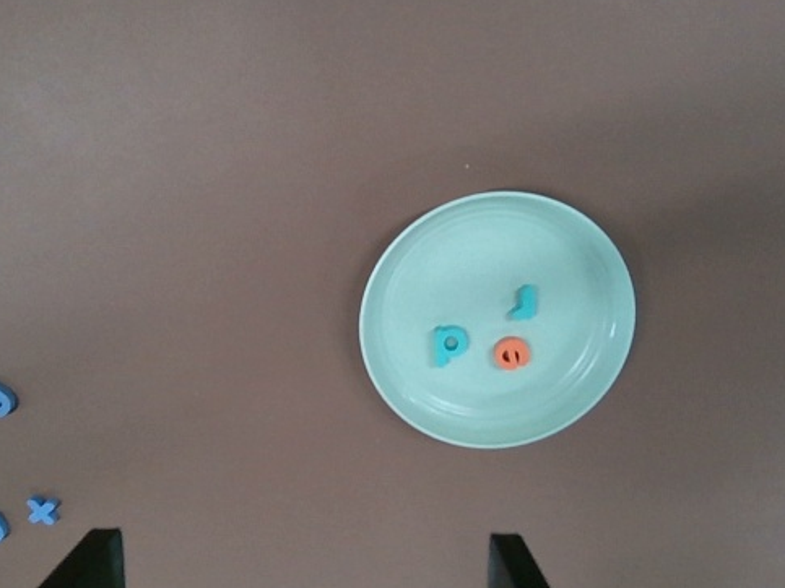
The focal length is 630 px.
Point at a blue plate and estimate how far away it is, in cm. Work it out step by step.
Pixel: (496, 267)
Opposite edges: (359, 319), (634, 319)
Span in pixels = 634 − 359 = 275 px
Physical span ≈ 19.7 cm
Distance from the camera = focal length × physical span ÷ span in pixels = 630 × 19.7 ÷ 275 = 45.1 cm
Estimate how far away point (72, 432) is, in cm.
52.9
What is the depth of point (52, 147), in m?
0.448
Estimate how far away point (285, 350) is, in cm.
49.4
